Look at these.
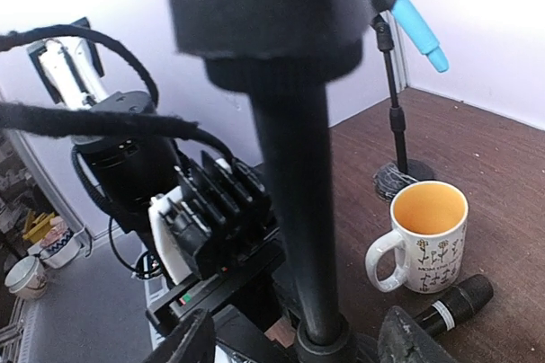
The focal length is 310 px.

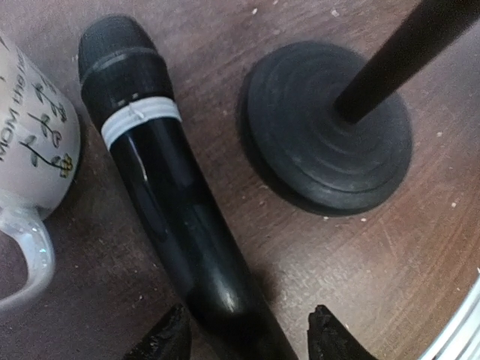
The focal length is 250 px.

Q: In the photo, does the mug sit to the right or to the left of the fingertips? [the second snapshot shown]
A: Left
